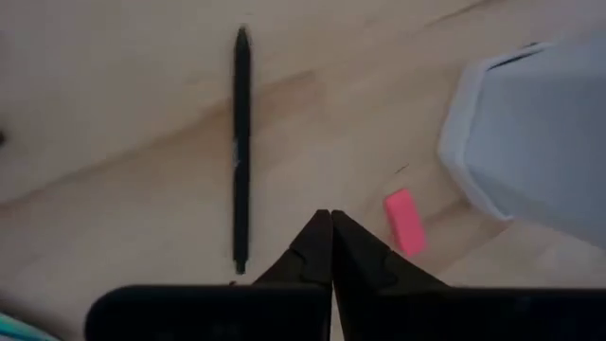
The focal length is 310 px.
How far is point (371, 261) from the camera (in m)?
0.07
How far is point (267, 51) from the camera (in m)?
0.18
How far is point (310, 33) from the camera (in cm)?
18.9
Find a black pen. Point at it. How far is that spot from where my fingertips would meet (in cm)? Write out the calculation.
Where the fingertips would meet: at (333, 227), depth: about 11.0 cm
Black pen: at (242, 46), depth: about 17.6 cm
Ahead = object depth - fingertip depth = 17.6 - 11.0 = 6.6 cm
Right of the fingertips: about -4.6 cm
Down from the fingertips: about -9.2 cm
Straight-line distance = sqrt(ahead^2 + right^2 + down^2) = sqrt(6.6^2 + (-4.6)^2 + (-9.2)^2) = 12.2 cm
